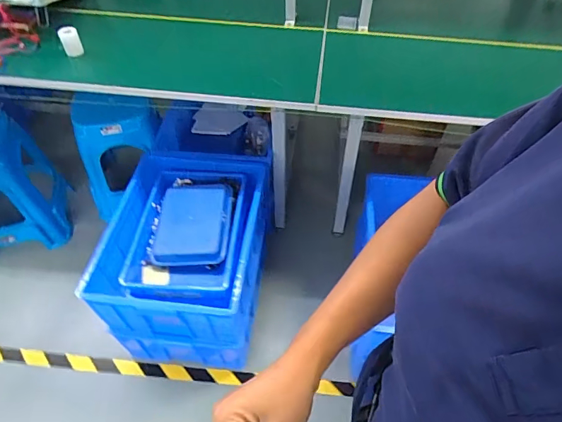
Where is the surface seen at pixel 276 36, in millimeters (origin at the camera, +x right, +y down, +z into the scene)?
(-13, -555, 1298)

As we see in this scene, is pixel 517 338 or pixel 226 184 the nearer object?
pixel 517 338

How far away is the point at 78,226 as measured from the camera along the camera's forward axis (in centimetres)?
174.7

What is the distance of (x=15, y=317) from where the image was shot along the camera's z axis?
1562mm

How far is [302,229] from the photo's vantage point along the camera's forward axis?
168.9 centimetres

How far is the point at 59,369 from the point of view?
136.5cm

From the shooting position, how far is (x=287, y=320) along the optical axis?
1525mm

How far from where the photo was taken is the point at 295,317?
1543 mm

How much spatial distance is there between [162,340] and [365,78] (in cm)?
101.9

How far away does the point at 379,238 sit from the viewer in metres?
0.418

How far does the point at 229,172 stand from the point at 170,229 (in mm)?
264

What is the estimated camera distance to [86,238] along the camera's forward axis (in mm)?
1750

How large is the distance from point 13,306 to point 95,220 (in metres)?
0.438

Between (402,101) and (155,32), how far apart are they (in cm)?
84.7

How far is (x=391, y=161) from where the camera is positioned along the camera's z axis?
1844 millimetres

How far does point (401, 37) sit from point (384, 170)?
70.4cm

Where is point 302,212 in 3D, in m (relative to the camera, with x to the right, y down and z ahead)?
(0.089, 0.007, 1.686)

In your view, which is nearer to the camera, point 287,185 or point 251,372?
point 251,372

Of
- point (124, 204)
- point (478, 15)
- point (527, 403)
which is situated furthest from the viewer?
point (478, 15)

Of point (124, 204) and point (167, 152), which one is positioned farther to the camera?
point (167, 152)

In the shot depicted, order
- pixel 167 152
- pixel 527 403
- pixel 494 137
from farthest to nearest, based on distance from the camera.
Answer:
pixel 167 152
pixel 494 137
pixel 527 403

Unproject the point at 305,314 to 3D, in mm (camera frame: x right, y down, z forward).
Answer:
(96, 398, 1562)

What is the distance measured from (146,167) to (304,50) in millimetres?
628
